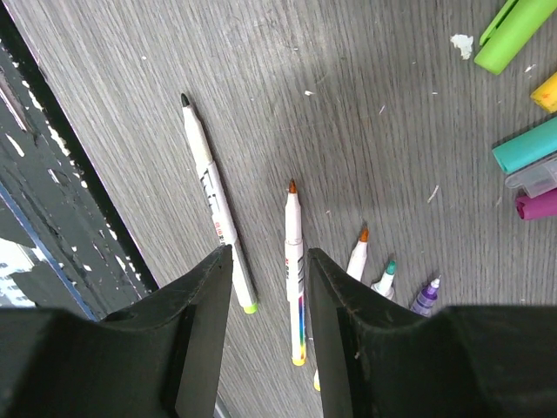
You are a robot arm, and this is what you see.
Question: Find the depth of pixel (128, 238). [centimetres]
Answer: 21.8 cm

Question: Find the depth of pixel (139, 313). [centimetres]
Answer: 7.6 cm

Question: Find the depth of pixel (362, 319). [centimetres]
Answer: 7.0 cm

Question: Find the depth of pixel (238, 84). [centimetres]
Answer: 15.6 cm

Question: Find the depth of pixel (522, 241). [centimetres]
Answer: 16.7 cm

Question: Find the depth of pixel (132, 61). [centimetres]
Answer: 15.9 cm

Question: Where along the depth axis is pixel (78, 202), counting from the camera? [centimetres]
Answer: 20.8 cm

